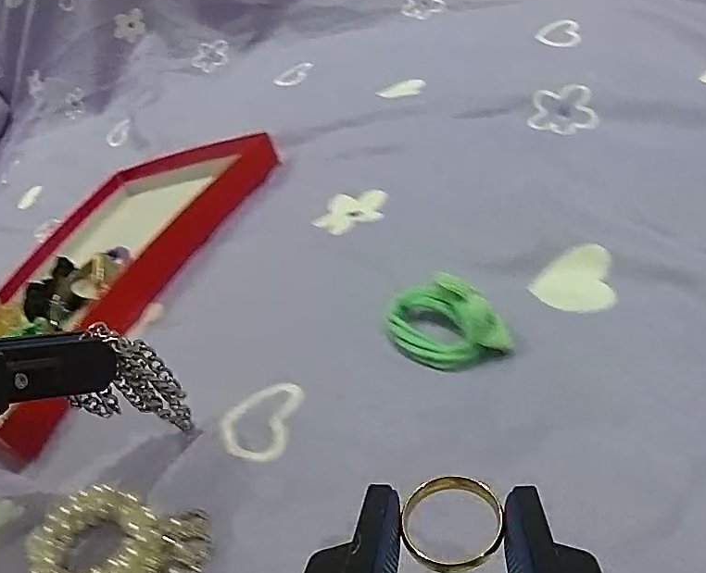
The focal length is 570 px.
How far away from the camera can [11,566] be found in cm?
19.1

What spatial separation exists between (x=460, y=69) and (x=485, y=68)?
0.067ft

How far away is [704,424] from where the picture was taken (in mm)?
152

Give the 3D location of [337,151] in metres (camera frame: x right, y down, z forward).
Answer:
(-0.012, -0.096, 0.398)

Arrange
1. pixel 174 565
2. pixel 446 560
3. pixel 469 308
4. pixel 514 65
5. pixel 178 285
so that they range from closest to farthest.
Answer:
pixel 446 560 < pixel 174 565 < pixel 469 308 < pixel 178 285 < pixel 514 65

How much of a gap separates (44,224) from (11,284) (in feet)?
0.415

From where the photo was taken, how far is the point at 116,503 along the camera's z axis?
7.84 inches

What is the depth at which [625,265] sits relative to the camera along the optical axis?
22.2cm

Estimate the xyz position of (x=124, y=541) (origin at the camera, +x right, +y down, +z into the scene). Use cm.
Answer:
(-9.0, 9.2, 18.8)

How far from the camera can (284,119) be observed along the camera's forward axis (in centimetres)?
47.3

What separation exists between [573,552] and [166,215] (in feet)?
1.399

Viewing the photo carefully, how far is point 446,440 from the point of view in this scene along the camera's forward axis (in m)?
0.188

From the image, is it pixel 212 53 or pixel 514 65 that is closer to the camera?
pixel 514 65

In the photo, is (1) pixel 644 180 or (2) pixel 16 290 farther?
(2) pixel 16 290

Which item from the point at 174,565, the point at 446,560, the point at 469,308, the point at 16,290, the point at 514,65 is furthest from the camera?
the point at 16,290

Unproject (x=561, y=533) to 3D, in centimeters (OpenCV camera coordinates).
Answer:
(5.8, 7.0, 14.3)

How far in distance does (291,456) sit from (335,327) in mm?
71

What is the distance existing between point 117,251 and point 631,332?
0.351m

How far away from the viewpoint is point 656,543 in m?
0.128

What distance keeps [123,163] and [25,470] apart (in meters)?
0.398

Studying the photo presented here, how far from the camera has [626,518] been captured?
0.139m

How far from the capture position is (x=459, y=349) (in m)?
0.215

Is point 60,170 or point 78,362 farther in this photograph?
point 60,170
